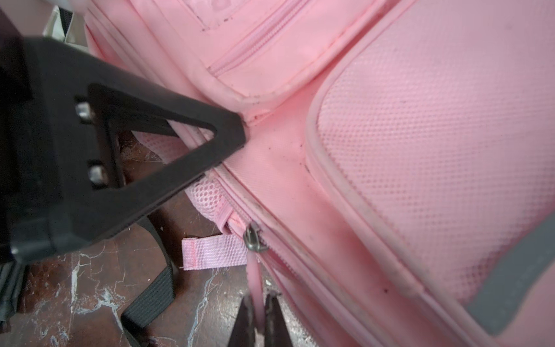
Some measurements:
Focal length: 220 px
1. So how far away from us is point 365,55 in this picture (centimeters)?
9.8 cm
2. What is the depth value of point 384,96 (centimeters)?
9.1 cm
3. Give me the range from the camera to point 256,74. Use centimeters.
11.2 cm
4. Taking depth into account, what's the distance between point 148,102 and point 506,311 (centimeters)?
13.5 cm
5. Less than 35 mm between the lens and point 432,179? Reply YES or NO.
NO
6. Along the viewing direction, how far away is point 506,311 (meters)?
0.068 m
